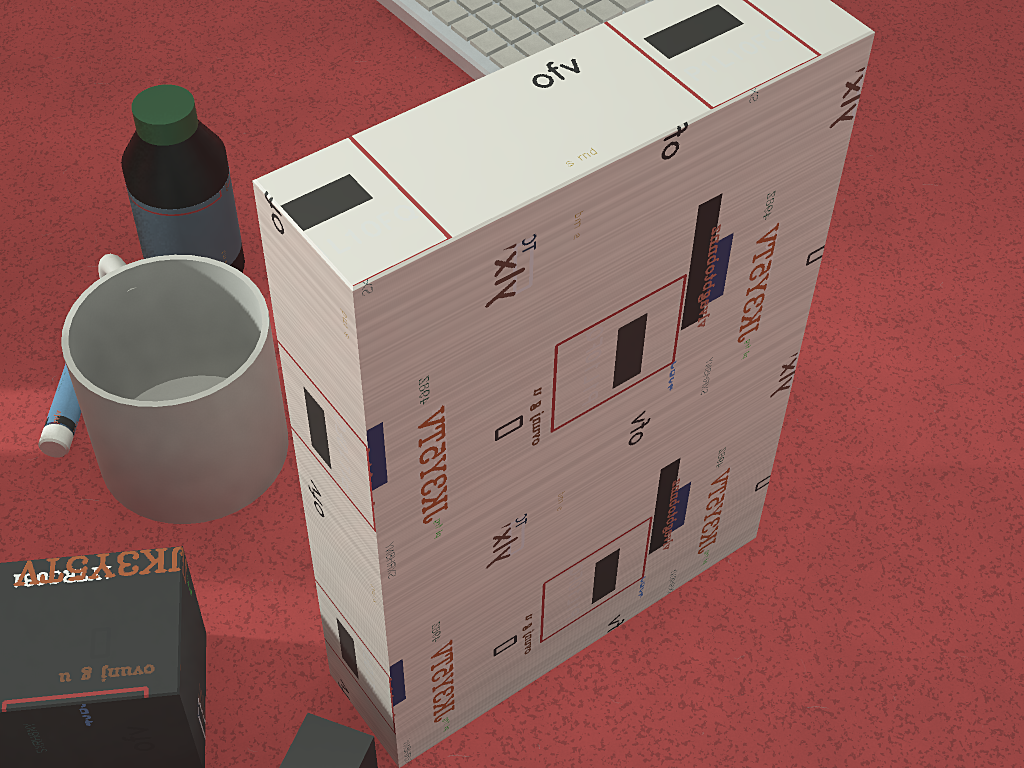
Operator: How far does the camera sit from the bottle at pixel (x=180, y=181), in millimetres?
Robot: ~744 millimeters
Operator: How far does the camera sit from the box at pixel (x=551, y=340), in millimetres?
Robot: ~492 millimeters
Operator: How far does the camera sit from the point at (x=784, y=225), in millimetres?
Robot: ~537 millimeters
